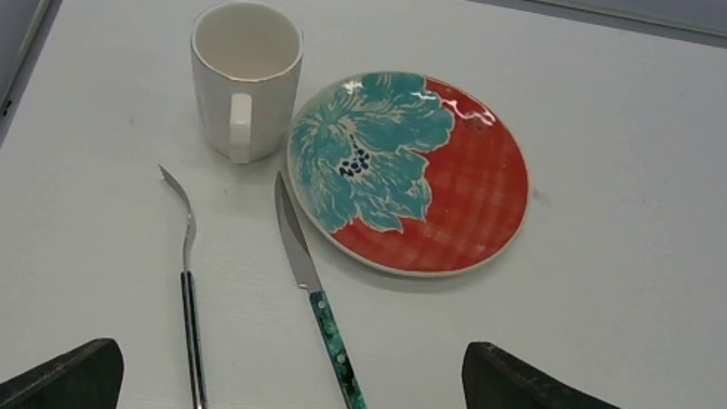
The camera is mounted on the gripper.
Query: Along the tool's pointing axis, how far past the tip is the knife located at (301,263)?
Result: 23.2 centimetres
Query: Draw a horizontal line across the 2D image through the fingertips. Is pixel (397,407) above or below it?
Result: below
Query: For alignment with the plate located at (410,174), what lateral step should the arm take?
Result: right 9.0 centimetres
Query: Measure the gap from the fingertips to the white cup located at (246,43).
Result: 37.1 centimetres
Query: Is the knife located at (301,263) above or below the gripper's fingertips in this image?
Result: above
